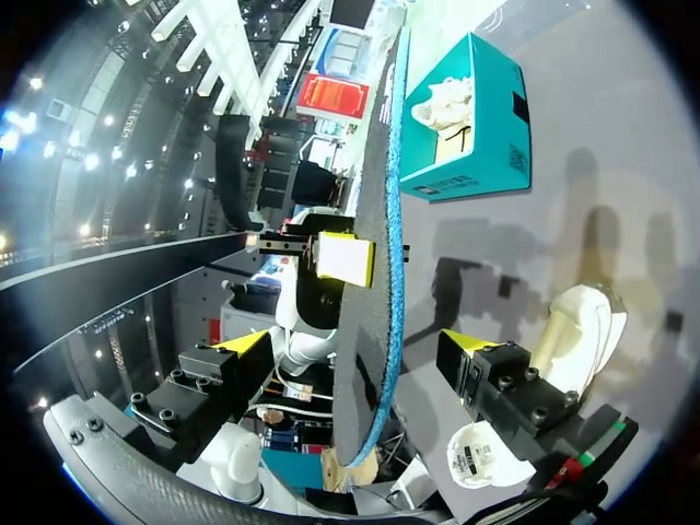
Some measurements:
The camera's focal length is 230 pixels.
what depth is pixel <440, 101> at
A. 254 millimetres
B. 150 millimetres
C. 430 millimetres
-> C
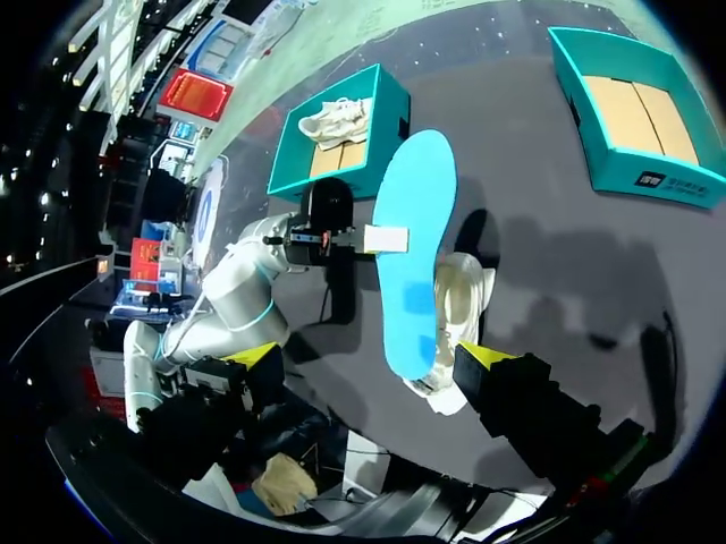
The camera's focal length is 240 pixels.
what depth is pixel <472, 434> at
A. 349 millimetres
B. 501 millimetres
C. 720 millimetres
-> A
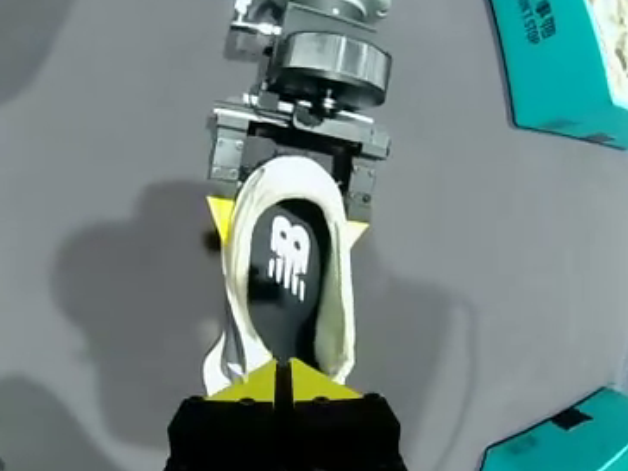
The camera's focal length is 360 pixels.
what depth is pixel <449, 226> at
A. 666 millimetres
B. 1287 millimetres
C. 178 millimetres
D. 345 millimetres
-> D
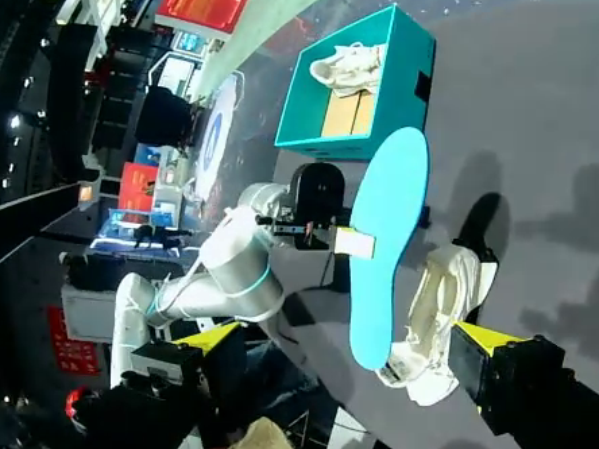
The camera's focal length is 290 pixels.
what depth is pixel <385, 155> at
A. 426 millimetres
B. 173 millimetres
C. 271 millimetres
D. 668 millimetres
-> C
